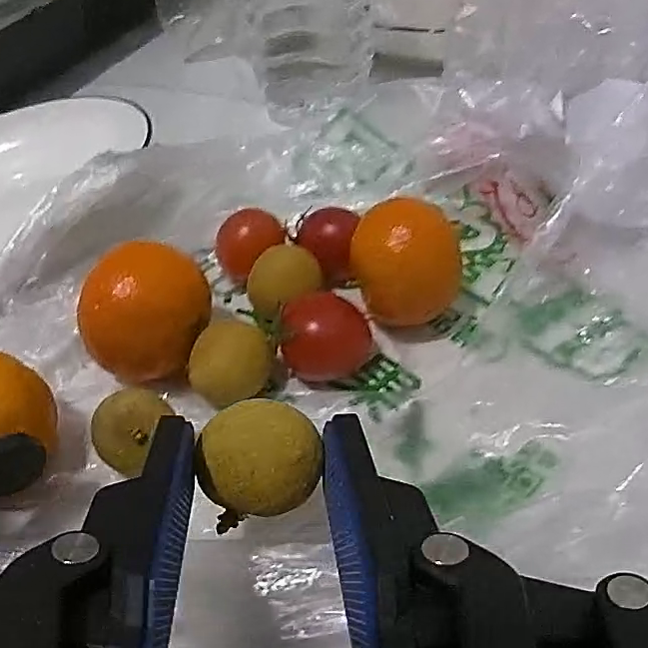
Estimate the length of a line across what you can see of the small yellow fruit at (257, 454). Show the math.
Actual size ≈ 2.3 cm
Endpoints: (241, 402), (276, 515)
Apparent size = √((276 − 241)² + (515 − 402)²) = 118 px
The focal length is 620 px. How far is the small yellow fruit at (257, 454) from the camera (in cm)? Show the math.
Depth = focal length × actual size ÷ apparent size = 620 × 2.3 ÷ 118 = 12.1 cm
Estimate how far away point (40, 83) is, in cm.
47.2
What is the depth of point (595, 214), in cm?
18.2
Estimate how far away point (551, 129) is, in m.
0.184
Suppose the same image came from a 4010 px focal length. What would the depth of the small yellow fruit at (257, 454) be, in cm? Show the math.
Depth = focal length × actual size ÷ apparent size = 4010 × 2.3 ÷ 118 = 78.2 cm
